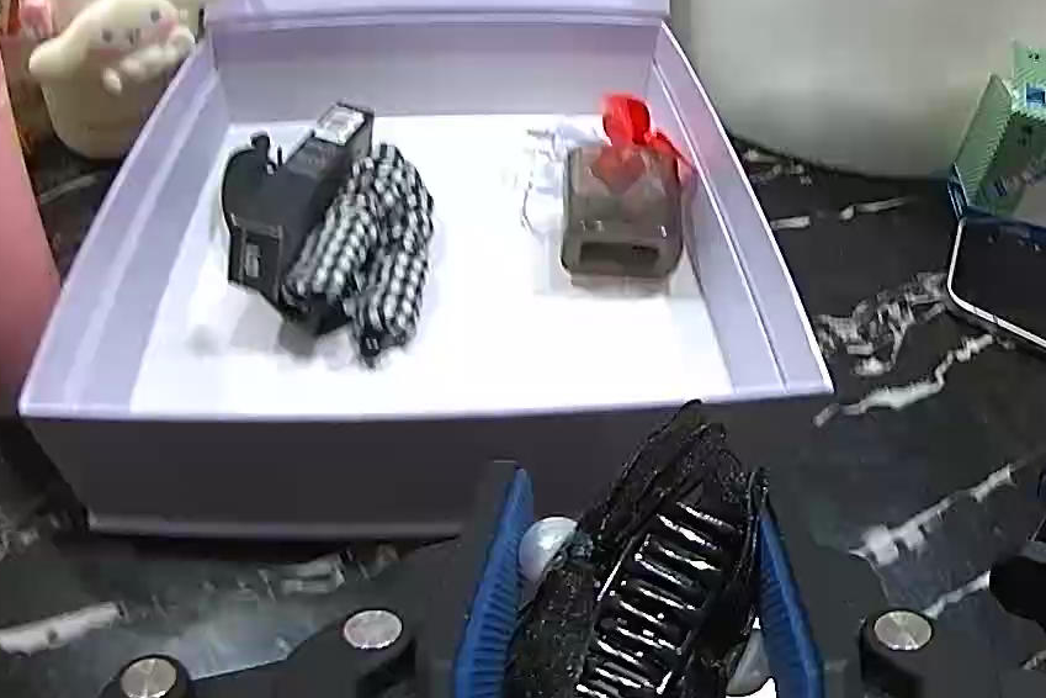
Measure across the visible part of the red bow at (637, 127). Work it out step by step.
Actual size ≈ 3.8 cm
Endpoints: (602, 108), (681, 152)
Size in the image = sqrt((681 - 602)^2 + (152 - 108)^2) = 90 px
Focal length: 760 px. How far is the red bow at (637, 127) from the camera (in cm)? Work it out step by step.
Depth = focal length * actual size / size in the image = 760 * 3.8 / 90 = 32.1 cm
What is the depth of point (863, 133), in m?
0.36
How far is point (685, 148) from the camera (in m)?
0.32
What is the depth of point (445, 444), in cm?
18.2
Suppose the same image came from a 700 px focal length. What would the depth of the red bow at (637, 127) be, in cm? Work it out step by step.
Depth = focal length * actual size / size in the image = 700 * 3.8 / 90 = 29.6 cm
